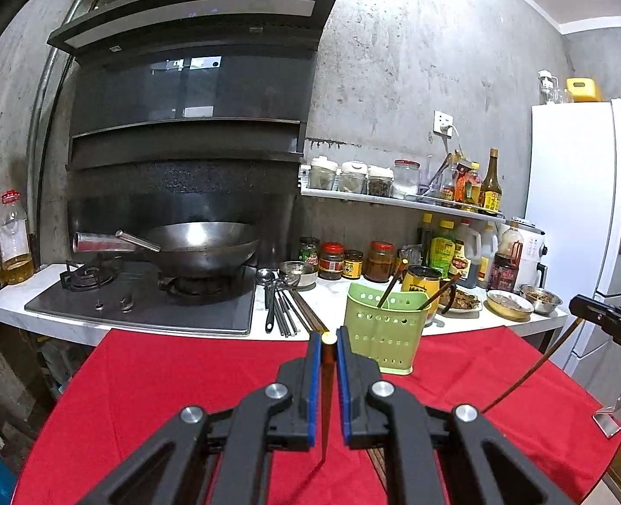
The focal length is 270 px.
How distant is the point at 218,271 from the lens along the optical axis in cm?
62.0

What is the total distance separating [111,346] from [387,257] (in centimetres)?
83.2

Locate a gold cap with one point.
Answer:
(329,338)

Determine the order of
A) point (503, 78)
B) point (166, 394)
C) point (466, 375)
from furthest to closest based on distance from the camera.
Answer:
point (503, 78) > point (466, 375) > point (166, 394)

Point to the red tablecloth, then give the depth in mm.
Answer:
(173, 394), 323 mm

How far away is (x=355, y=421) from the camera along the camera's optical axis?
0.064 metres

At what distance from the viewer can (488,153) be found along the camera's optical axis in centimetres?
91.6

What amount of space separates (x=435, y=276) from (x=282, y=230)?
0.509m

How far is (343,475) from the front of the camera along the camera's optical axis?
0.228 meters

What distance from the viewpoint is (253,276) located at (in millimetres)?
818

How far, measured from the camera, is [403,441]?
5.2cm

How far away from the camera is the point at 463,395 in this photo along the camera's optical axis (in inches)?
14.10

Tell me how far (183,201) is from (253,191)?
9.54 inches

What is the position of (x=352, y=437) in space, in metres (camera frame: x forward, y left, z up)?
(0.060, -0.011, -0.050)

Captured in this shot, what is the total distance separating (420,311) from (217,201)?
2.299 ft

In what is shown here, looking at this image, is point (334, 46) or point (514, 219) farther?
point (514, 219)

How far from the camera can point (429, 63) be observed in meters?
0.789

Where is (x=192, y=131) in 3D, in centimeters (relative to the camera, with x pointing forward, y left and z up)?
(74.1, 37.7, 39.0)

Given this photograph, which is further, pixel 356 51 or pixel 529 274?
pixel 529 274
